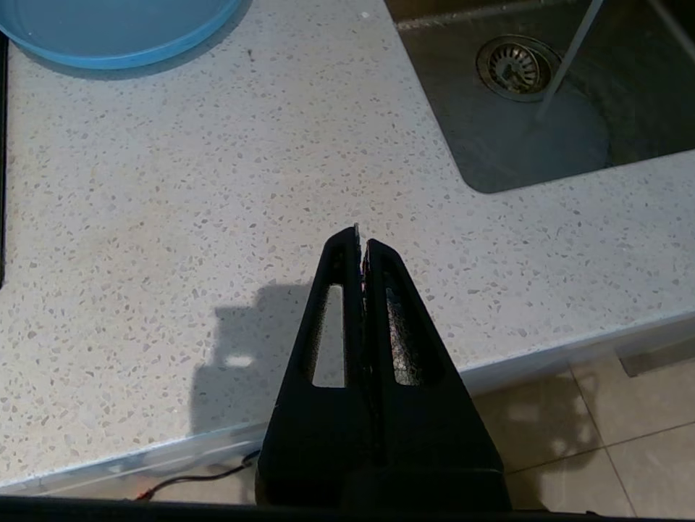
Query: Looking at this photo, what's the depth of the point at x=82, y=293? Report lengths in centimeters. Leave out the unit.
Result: 25.9
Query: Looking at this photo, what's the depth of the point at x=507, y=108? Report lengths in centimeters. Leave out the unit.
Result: 61.4
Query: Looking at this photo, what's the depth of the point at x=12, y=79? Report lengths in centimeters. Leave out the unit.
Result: 31.5
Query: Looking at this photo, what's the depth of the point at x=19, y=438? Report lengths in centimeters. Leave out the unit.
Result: 22.4
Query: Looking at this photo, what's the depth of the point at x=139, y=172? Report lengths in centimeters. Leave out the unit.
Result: 29.4
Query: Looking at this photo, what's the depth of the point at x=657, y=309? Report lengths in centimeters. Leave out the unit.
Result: 28.0
